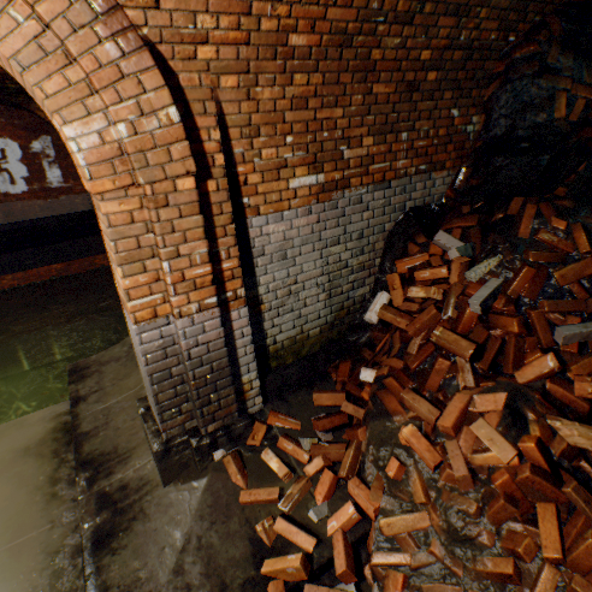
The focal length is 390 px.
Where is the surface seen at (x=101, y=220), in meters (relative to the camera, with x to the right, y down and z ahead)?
(-1.49, -0.59, 2.95)

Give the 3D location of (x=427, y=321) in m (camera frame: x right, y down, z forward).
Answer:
(1.11, 0.21, 3.24)

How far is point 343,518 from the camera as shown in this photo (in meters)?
2.98

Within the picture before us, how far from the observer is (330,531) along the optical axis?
2.97 meters

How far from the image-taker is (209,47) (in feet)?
8.38

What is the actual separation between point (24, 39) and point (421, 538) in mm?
3973

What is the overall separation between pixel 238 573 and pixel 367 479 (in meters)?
1.13

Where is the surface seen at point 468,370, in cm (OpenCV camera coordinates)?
(133, 56, 299)

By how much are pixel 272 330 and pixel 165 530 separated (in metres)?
1.80

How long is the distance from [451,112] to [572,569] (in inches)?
158

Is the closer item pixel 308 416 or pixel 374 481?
pixel 374 481

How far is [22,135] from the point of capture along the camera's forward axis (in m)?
13.8

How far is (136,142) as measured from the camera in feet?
8.02

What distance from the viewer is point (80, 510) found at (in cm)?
340

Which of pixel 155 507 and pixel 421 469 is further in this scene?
pixel 155 507

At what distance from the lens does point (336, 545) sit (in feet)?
9.36

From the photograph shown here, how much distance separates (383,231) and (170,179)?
242 cm

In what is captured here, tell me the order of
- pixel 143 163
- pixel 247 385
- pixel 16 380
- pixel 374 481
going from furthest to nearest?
1. pixel 16 380
2. pixel 247 385
3. pixel 374 481
4. pixel 143 163

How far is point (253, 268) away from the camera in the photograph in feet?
11.5

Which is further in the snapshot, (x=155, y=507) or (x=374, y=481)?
(x=155, y=507)

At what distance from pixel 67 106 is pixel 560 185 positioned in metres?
3.84

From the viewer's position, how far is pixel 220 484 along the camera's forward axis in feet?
10.8

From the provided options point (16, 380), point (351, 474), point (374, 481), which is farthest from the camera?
point (16, 380)
